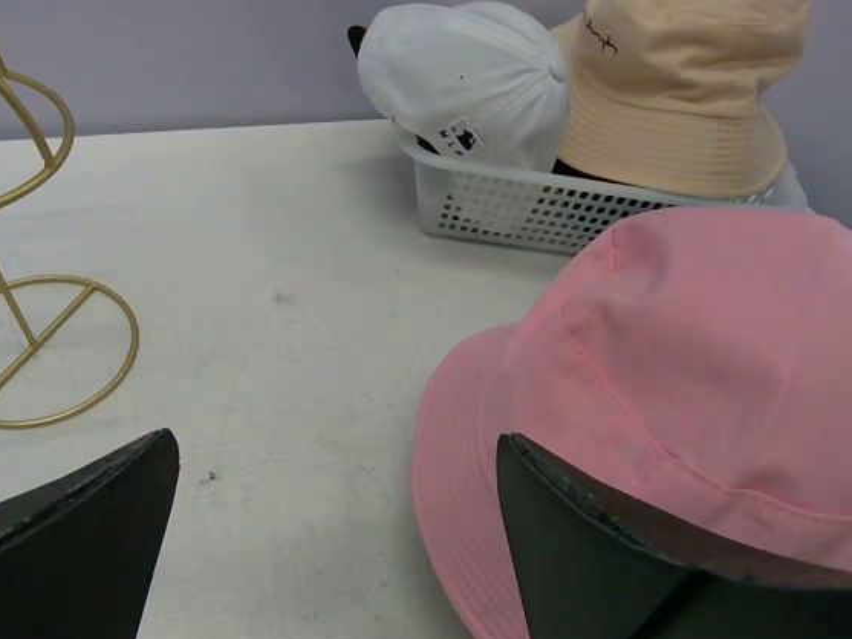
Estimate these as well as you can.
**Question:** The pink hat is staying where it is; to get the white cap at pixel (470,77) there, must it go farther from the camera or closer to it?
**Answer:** Closer.

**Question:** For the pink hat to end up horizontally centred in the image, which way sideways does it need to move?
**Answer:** Left.

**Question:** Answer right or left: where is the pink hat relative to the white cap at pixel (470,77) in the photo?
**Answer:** Right.

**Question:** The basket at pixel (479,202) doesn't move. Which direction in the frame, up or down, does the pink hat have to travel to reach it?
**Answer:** Up.

